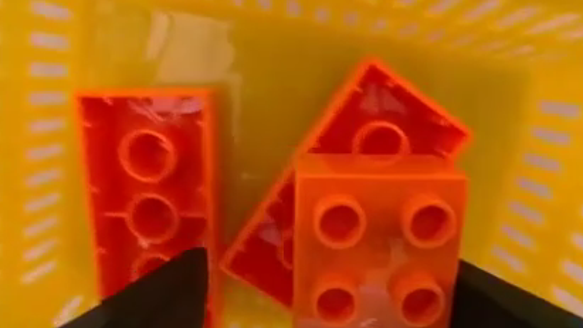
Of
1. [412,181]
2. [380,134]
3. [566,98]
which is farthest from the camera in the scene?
[566,98]

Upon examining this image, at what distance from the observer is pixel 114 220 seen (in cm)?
11.8

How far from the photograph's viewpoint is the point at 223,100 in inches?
5.24

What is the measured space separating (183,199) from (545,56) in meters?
0.10

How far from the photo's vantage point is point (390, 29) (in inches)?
4.71

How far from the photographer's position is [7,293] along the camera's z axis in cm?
10.9

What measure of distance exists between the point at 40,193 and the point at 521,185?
0.443 ft

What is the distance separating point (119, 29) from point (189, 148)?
1.67 inches

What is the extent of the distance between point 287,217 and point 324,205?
0.133 ft

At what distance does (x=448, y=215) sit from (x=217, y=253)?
69mm

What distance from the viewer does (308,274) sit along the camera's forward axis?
82mm

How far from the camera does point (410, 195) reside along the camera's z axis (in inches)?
3.12

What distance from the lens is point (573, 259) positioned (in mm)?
114

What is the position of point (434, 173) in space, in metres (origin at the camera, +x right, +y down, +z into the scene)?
(0.025, 0.002, 0.080)

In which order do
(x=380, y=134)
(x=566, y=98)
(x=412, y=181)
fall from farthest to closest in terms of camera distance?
(x=566, y=98), (x=380, y=134), (x=412, y=181)

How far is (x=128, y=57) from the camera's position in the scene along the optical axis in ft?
0.43

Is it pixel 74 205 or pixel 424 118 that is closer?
pixel 424 118

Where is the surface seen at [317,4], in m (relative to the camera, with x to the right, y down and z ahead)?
(0.006, -0.038, 0.113)

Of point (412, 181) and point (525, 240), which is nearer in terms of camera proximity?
point (412, 181)

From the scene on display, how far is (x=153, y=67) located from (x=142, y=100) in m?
0.02

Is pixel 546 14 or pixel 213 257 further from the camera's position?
pixel 213 257

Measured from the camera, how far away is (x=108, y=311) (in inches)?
2.76

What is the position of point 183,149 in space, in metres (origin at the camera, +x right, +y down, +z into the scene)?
(-0.027, -0.003, 0.115)
